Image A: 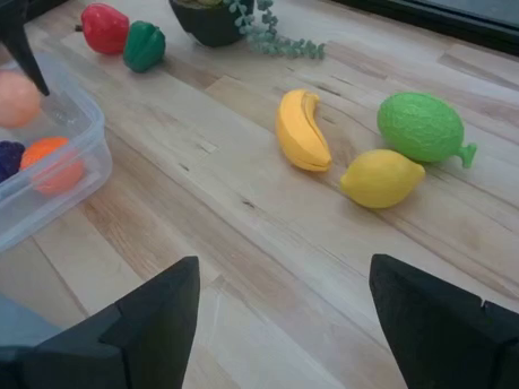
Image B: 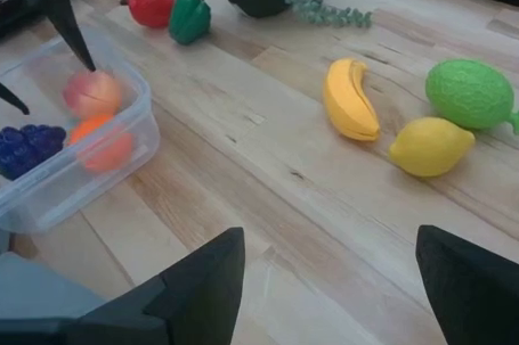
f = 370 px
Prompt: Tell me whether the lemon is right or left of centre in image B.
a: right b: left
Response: a

